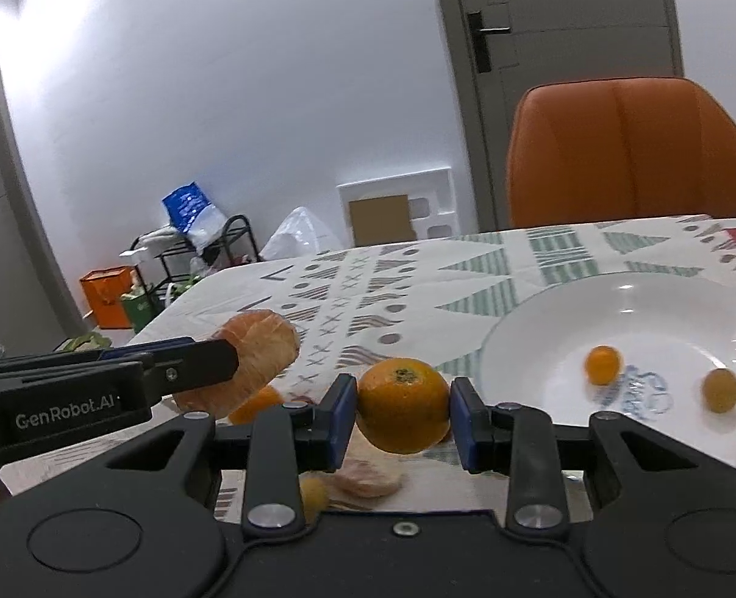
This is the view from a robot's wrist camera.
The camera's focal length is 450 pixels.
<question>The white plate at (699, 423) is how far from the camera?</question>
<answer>0.207 m</answer>
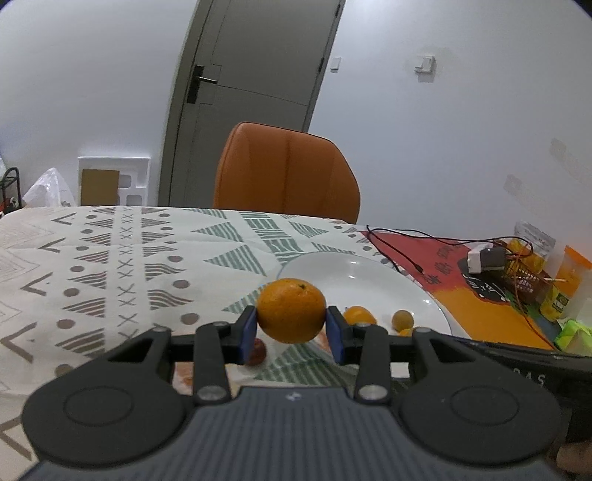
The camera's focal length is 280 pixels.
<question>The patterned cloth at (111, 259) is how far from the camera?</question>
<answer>0.276 m</answer>
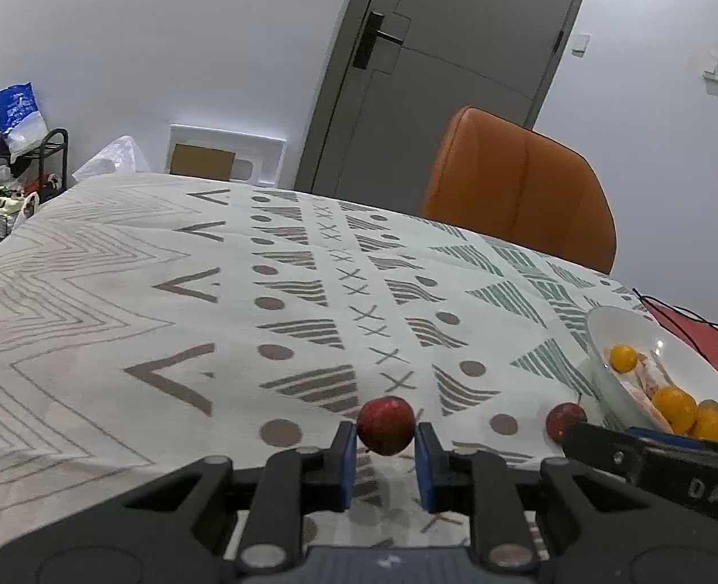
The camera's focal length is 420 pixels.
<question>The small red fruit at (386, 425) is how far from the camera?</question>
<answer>0.148 m</answer>
